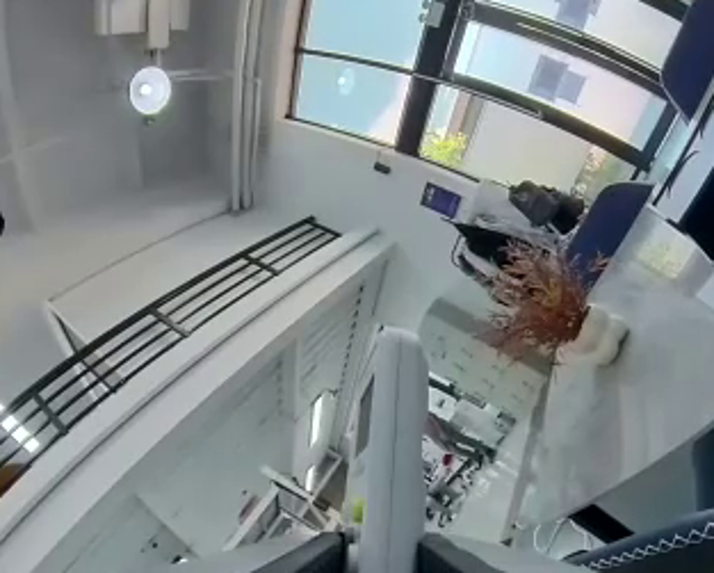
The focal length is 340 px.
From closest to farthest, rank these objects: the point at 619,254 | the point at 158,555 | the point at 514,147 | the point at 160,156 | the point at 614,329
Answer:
1. the point at 614,329
2. the point at 619,254
3. the point at 158,555
4. the point at 514,147
5. the point at 160,156

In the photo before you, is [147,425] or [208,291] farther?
[208,291]

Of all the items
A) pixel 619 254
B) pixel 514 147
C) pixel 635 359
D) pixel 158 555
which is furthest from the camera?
pixel 514 147

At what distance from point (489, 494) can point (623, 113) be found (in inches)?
193.65

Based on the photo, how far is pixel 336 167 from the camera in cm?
441.2

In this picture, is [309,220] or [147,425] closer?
[147,425]

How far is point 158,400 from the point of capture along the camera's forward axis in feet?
7.482

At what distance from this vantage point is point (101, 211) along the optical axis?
376.5 cm

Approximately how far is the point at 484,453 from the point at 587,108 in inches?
178.71

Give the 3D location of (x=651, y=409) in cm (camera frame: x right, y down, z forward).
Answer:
(36.6, 13.5, 32.3)

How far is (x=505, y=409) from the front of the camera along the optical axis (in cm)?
415.7

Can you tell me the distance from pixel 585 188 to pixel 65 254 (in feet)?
18.789

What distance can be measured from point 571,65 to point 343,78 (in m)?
2.509

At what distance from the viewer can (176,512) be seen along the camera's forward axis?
2533 mm

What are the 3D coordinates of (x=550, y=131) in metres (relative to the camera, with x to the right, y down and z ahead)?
(1.948, -1.683, 3.245)

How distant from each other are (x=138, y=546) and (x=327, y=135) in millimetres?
4830

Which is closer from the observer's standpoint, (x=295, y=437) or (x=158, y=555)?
(x=158, y=555)

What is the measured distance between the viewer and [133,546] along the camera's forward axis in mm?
2155

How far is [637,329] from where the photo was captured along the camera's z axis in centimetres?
47.0

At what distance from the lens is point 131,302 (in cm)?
325.4

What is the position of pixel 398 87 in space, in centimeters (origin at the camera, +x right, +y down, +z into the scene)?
(43.7, -228.3, 381.1)

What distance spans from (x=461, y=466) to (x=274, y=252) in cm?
413.3

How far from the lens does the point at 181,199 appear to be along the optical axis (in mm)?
4569
